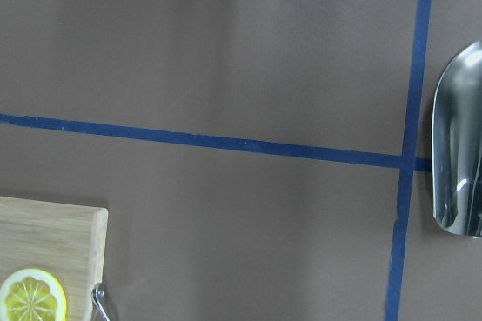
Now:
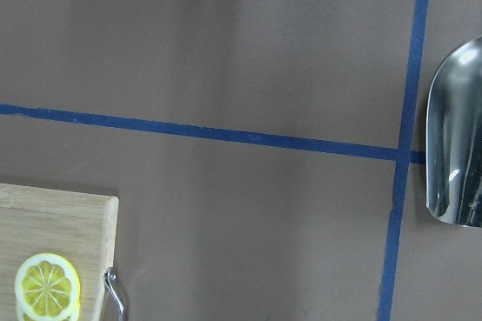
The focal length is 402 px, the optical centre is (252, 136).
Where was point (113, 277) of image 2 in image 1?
[102, 293]
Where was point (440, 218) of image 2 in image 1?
[448, 229]
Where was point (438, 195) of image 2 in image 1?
[446, 205]
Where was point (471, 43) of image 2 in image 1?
[477, 44]
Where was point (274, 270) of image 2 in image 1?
[272, 286]
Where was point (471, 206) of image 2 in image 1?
[481, 216]
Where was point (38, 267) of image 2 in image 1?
[22, 283]
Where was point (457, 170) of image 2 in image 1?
[465, 180]
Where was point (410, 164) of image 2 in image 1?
[415, 172]
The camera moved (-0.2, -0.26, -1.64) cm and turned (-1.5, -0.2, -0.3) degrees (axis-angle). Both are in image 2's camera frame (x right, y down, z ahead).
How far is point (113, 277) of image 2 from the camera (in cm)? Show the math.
Match in image 1: (102, 293)
Lens distortion: small
Without the rotation = (102, 293) rotated by (1.5, 0.2, 0.3) degrees = (104, 280)
Disparity in x = 104 - 113 = -9 px, too small to triangulate
Depth by eye ≈ 35.3 cm
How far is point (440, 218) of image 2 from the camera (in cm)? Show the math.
Match in image 1: (448, 229)
Lens distortion: small
Without the rotation = (448, 229) rotated by (1.5, 0.2, 0.3) degrees = (448, 219)
Disparity in x = 448 - 440 = 8 px, too small to triangulate
Depth by eye ≈ 31.4 cm
